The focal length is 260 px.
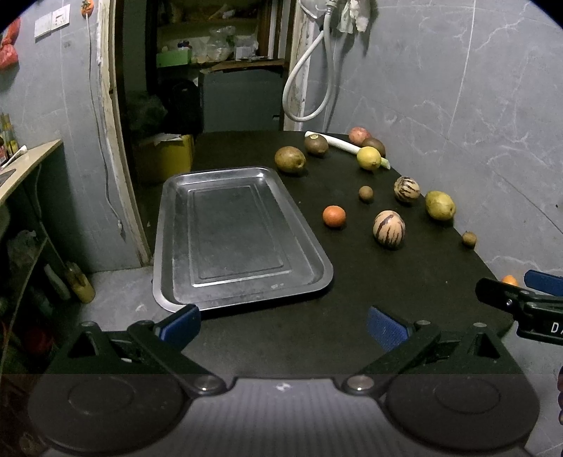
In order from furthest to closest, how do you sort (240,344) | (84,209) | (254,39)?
(254,39) > (84,209) > (240,344)

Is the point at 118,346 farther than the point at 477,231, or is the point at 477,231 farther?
the point at 477,231

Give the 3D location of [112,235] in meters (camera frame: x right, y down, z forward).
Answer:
(-0.842, -0.038, 1.077)

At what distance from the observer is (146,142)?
61.86 inches

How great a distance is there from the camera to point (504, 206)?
322mm

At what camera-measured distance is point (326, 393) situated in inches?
2.18

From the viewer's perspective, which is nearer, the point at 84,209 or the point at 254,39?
the point at 84,209

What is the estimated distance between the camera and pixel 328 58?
2.546 ft

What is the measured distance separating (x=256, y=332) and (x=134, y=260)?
1224 mm

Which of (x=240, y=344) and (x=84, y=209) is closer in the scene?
(x=240, y=344)

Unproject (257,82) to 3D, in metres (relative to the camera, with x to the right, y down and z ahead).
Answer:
(-0.141, -0.828, 1.153)

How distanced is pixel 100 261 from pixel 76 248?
0.526 ft

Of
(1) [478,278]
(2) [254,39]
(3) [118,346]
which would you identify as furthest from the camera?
(2) [254,39]

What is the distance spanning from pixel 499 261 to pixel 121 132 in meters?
1.246

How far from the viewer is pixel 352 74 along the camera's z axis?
0.721 meters

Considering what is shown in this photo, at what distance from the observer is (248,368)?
8.69 inches

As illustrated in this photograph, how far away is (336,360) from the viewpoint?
23.5 centimetres

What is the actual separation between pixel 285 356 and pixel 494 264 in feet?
1.296

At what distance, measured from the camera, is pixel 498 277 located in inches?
13.49

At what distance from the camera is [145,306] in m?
1.078

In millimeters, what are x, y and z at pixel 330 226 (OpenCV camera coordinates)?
(69, -25, 393)

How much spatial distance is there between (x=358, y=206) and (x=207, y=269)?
0.931 ft

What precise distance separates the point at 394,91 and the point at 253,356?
2.187ft
